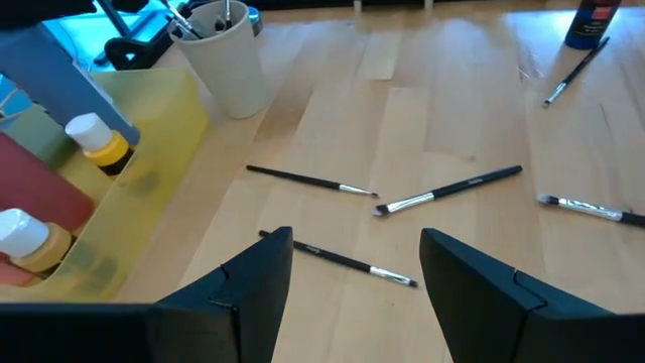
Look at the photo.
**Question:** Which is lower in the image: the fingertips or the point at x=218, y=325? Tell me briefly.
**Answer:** The point at x=218, y=325 is lower in the image.

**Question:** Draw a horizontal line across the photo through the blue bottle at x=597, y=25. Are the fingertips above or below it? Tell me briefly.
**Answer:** In the photo, the fingertips are below the blue bottle at x=597, y=25.

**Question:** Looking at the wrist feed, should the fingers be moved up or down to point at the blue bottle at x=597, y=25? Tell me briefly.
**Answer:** Up in the wrist-cam view.

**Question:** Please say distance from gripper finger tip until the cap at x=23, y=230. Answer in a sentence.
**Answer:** It's 0.23 m.

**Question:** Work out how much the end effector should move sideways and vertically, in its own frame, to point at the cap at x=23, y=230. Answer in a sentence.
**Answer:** Go 0.21 m left and 0.05 m down.

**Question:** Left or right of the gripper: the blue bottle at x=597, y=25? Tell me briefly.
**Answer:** Right, that's it.

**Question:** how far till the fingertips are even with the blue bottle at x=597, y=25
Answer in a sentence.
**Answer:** The blue bottle at x=597, y=25 is 0.29 m ahead.

